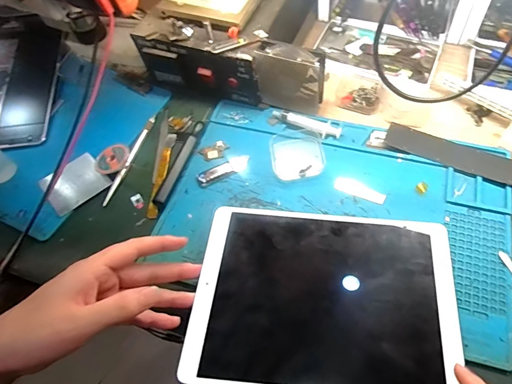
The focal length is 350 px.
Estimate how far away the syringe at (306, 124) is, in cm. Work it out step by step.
Edge pixels: (272, 114), (340, 134)
True size ~ 9.2 cm
Size in the image = sqrt((340 - 272)**2 + (134 - 114)**2) = 71 px
Depth = focal length * true size / size in the image = 350 * 9.2 / 71 = 45.4 cm
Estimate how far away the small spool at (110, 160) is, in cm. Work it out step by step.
Edge pixels: (95, 159), (127, 159)
True size ~ 3.9 cm
Size in the image = 127 - 95 = 32 px
Depth = focal length * true size / size in the image = 350 * 3.9 / 32 = 42.7 cm
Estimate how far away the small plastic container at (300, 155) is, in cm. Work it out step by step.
Edge pixels: (270, 158), (324, 158)
True size ~ 6.7 cm
Size in the image = 324 - 270 = 54 px
Depth = focal length * true size / size in the image = 350 * 6.7 / 54 = 43.4 cm
